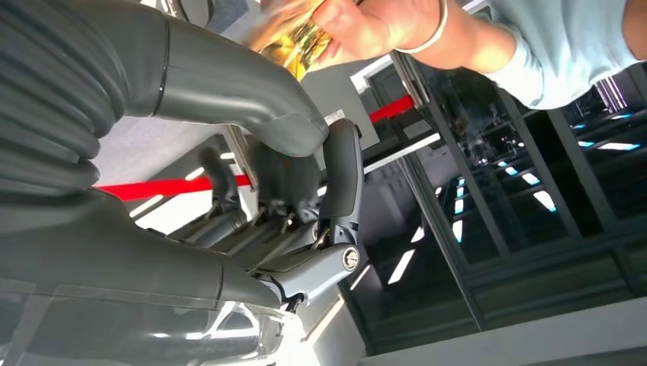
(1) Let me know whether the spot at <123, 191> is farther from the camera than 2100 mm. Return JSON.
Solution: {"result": false}
